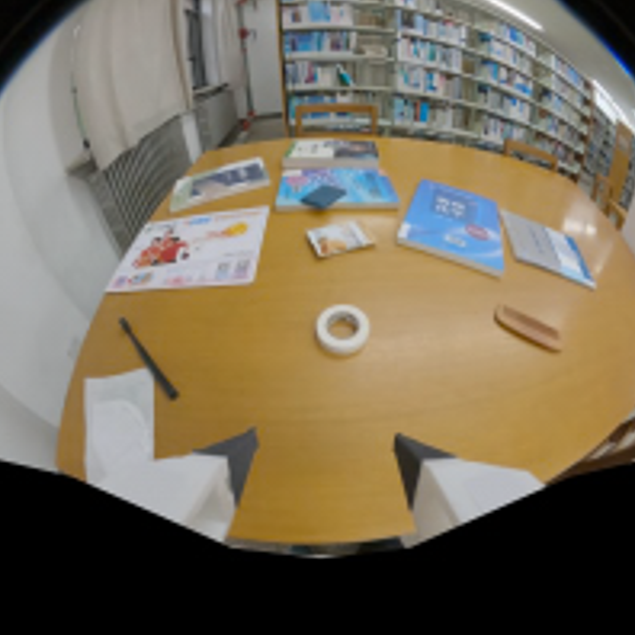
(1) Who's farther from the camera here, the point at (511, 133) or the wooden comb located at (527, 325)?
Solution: the point at (511, 133)
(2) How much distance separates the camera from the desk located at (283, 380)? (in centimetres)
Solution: 32.8 cm
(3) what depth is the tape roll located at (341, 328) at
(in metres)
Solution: 0.371 m
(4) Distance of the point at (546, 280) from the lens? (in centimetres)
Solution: 41.4 cm
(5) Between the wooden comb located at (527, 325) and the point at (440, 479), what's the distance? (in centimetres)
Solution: 40.2 cm
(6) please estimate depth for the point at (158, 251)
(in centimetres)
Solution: 49.4 cm
